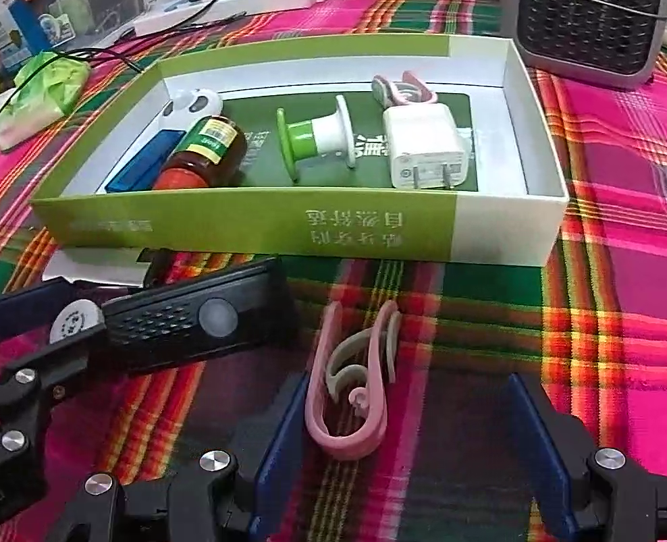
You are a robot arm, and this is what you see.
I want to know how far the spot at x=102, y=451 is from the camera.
123 millimetres
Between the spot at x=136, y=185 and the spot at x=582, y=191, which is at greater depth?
The spot at x=136, y=185
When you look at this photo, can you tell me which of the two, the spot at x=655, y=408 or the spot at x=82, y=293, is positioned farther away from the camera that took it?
The spot at x=82, y=293
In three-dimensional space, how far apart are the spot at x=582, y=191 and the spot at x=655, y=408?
106 millimetres
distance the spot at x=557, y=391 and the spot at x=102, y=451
157 millimetres
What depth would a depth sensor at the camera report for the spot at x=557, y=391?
112 millimetres
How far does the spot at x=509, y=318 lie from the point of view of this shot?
131 millimetres
